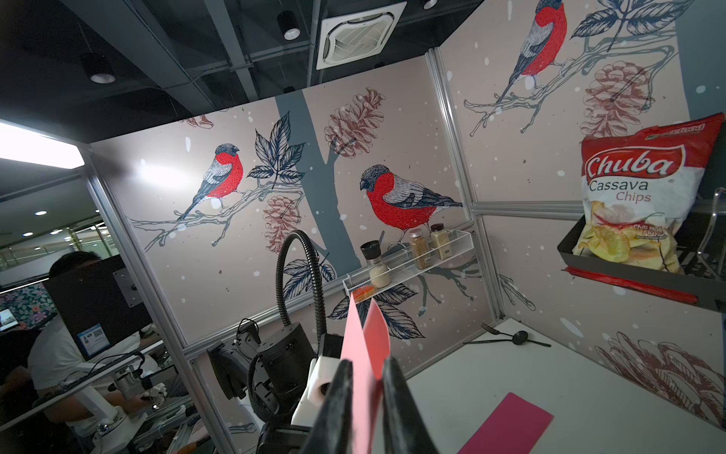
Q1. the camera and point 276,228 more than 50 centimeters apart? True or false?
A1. True.

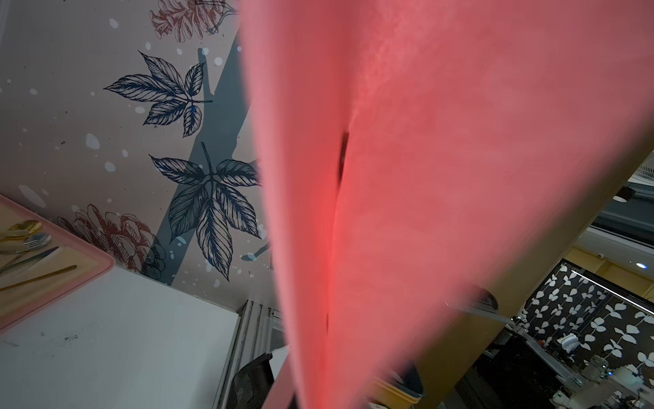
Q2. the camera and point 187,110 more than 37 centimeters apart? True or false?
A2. True.

